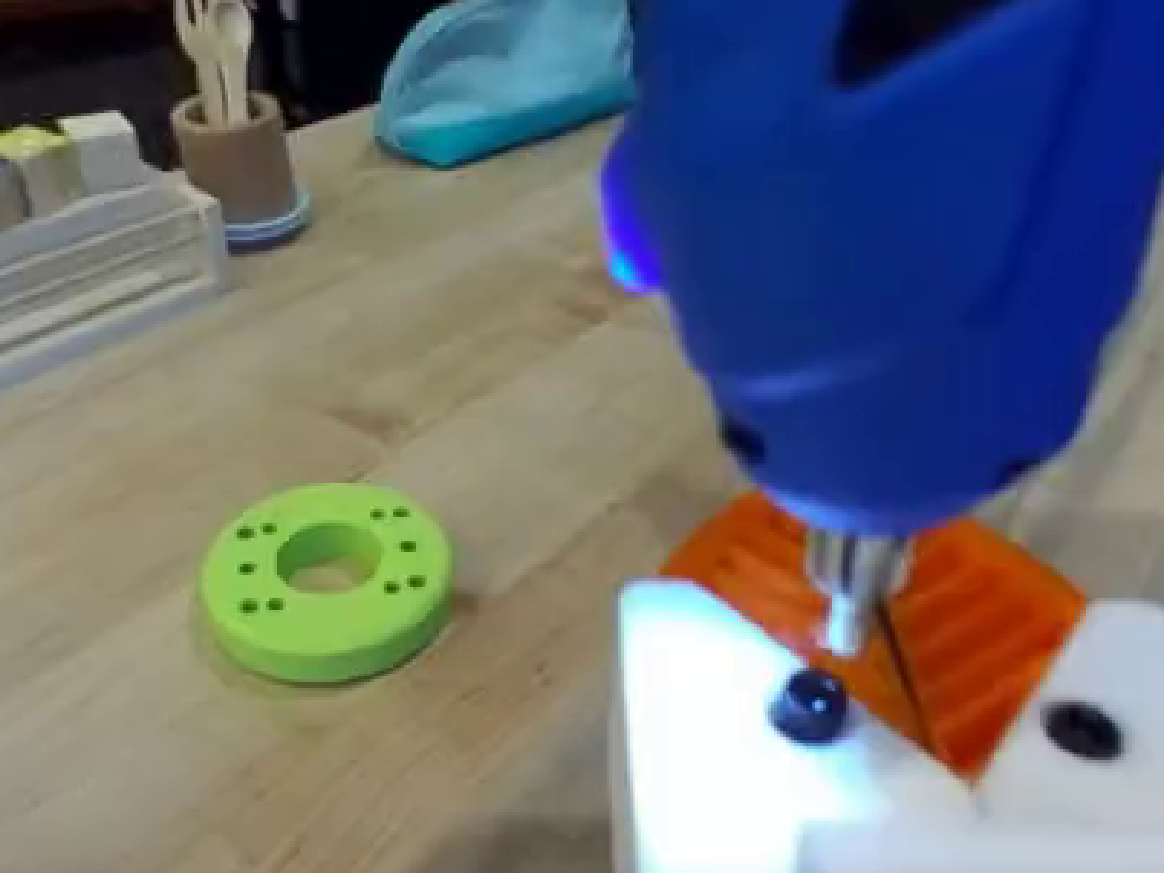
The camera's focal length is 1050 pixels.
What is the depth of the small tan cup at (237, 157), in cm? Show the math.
Real size ≈ 5.4 cm
Edge pixels: (186, 168), (285, 148)
Size in pixels = √((285 − 186)² + (168 − 148)²) = 101 px
Distance = focal length × real size ÷ size in pixels = 1050 × 5.4 ÷ 101 = 56.1 cm
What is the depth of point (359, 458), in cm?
45.8
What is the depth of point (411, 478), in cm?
44.9
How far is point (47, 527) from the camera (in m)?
0.411
